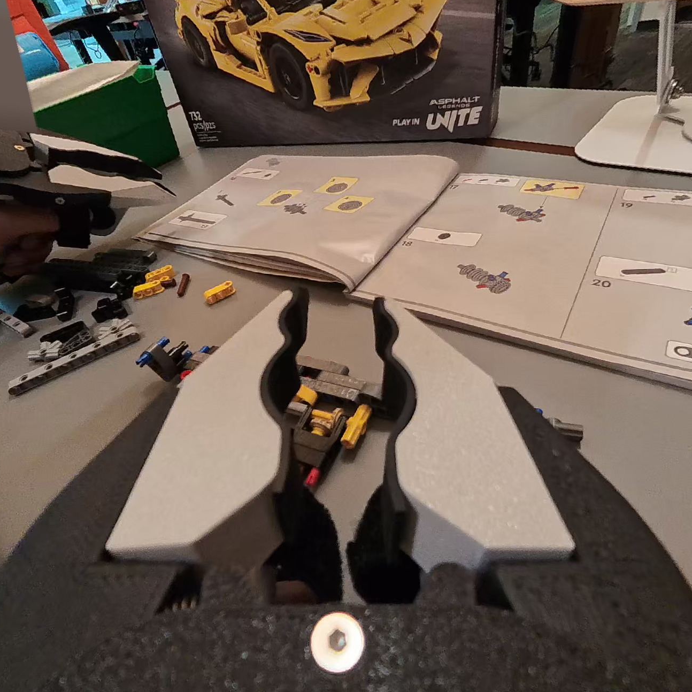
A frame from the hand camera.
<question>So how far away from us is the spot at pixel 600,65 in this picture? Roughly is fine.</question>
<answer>around 78 inches</answer>
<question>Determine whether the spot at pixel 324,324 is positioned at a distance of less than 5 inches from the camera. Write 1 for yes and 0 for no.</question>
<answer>0</answer>
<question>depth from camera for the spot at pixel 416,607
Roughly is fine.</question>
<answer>around 2 inches</answer>
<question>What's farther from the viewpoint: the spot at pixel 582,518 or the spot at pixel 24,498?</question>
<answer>the spot at pixel 24,498</answer>
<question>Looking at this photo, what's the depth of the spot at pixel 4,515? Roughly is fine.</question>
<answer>around 9 inches</answer>
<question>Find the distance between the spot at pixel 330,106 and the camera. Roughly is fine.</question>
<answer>around 19 inches</answer>
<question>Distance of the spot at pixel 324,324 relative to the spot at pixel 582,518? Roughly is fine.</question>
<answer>around 9 inches</answer>
